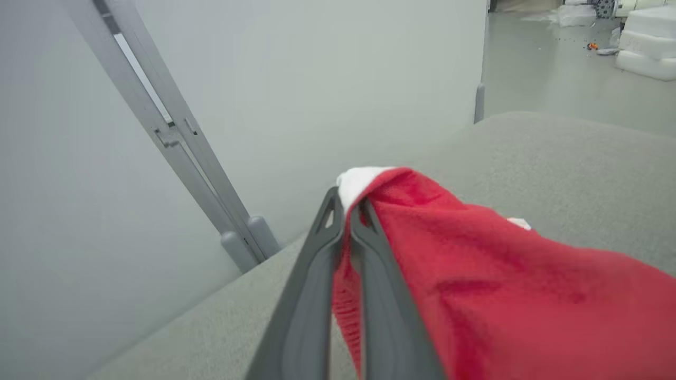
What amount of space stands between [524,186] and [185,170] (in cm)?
55.3

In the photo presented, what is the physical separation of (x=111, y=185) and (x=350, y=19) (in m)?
0.569

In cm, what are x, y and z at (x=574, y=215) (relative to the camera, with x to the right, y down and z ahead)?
(25.9, 3.7, 27.4)

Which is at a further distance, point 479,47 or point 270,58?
point 479,47

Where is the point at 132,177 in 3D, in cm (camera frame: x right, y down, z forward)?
(-35.6, -0.9, 43.7)

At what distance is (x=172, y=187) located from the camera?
483mm

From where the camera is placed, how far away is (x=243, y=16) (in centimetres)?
44.7

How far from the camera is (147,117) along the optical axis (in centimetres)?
42.1

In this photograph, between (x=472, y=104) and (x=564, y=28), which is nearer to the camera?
(x=472, y=104)

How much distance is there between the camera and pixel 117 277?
1.563 feet

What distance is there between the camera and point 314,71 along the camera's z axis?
1.842 feet

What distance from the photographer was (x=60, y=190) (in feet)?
1.262

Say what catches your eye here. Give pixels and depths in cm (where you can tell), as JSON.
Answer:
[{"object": "pale grey-green wall", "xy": [317, 79], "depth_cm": 57.3}, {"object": "smooth pale floor", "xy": [554, 69]}, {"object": "grey metal post", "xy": [174, 138], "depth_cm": 45.5}]

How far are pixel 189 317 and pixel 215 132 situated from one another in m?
0.328

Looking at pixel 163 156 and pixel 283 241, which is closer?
pixel 163 156

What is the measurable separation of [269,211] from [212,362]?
40.8 cm

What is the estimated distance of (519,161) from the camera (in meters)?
0.374

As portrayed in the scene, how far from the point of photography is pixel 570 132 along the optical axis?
0.410m
